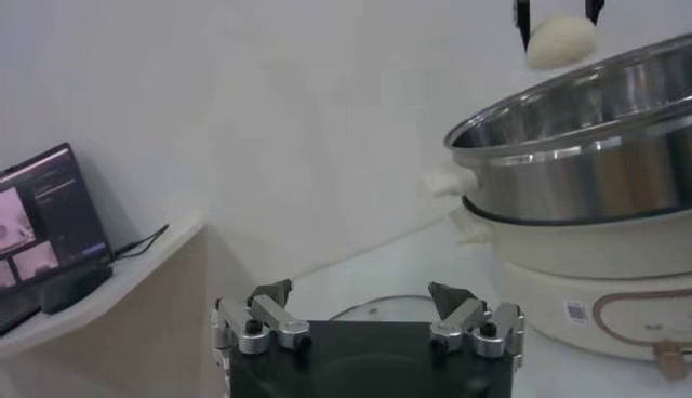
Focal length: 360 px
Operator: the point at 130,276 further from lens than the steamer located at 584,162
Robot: yes
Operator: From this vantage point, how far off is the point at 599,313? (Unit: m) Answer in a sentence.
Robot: The photo places the point at 599,313 at a depth of 0.309 m.
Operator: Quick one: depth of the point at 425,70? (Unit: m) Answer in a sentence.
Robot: From the look of it, the point at 425,70 is 0.643 m from the camera.
